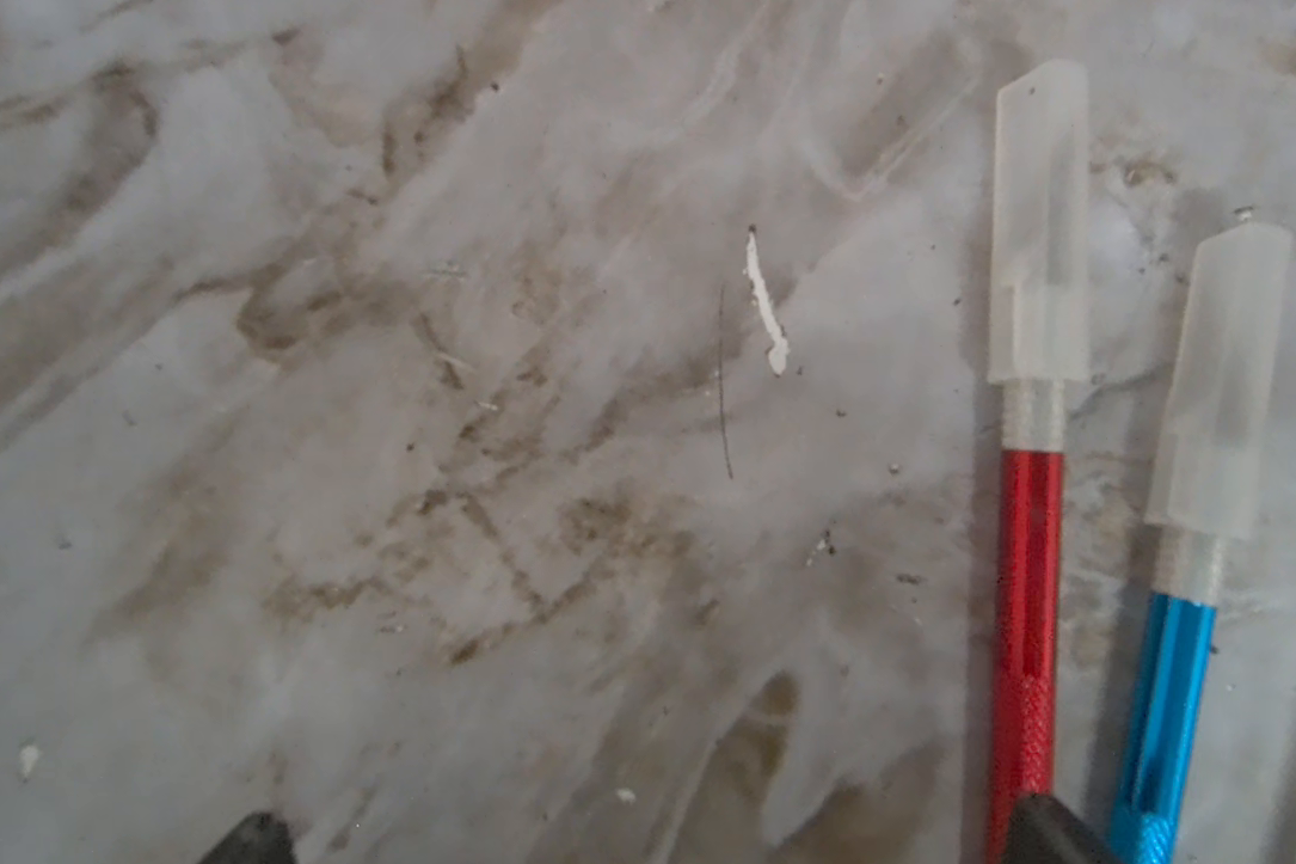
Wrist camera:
Query: Before I do anything, I need to know how wide the translucent white plastic cap seen at [1216, 408] is.
Result: roughly 1.4 centimetres
Query: How long is the translucent white plastic cap seen at [1216, 408], as best you can tell?
Result: roughly 4.1 centimetres
Query: Depth reading at the translucent white plastic cap seen at [1216, 408]?
Result: roughly 11.2 centimetres
